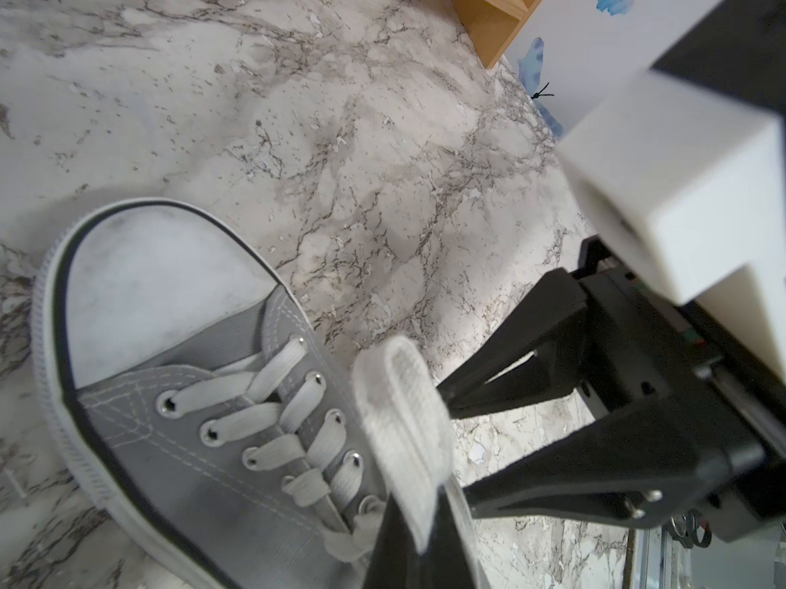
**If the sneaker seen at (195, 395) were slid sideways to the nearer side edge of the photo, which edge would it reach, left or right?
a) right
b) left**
b

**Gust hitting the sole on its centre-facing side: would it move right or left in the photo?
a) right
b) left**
b

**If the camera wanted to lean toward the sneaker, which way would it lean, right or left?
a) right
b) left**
b

